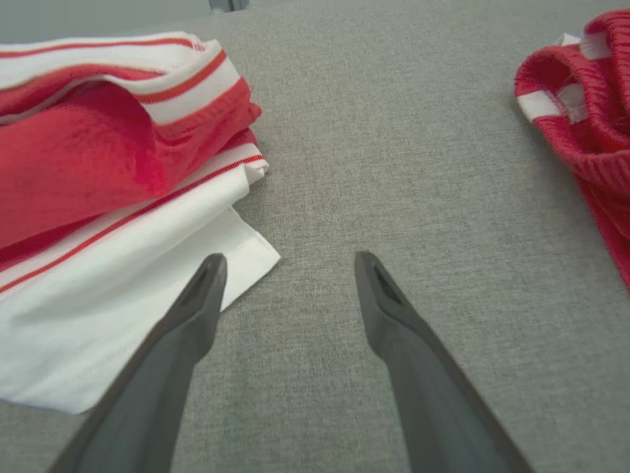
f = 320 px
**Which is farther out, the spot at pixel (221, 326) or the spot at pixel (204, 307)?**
spot at pixel (221, 326)

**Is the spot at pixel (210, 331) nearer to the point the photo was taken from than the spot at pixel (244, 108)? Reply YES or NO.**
YES

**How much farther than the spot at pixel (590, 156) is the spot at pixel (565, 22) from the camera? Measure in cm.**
12.3

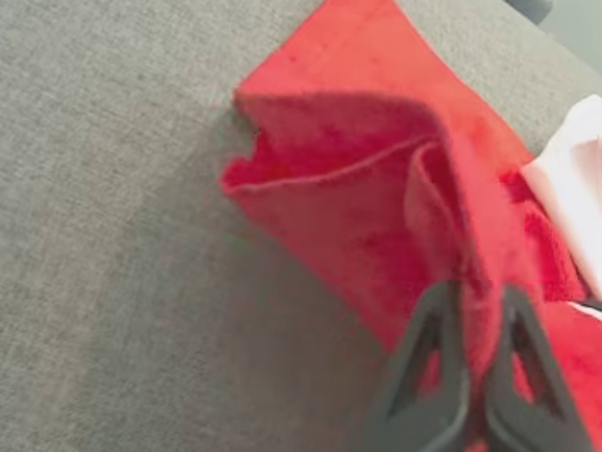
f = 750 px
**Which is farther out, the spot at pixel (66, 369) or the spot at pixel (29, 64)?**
spot at pixel (29, 64)

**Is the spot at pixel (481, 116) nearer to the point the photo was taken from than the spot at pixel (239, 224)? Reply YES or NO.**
NO

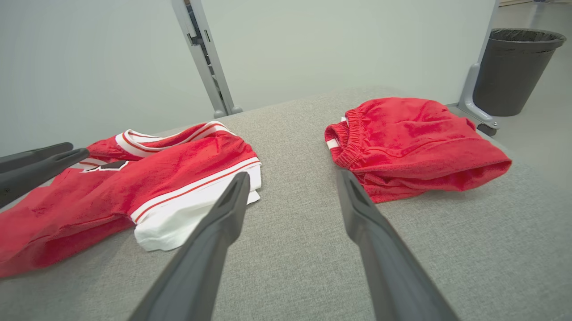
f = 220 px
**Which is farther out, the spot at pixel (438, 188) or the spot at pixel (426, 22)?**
spot at pixel (426, 22)

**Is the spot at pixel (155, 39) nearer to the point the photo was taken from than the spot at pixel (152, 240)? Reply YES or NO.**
NO

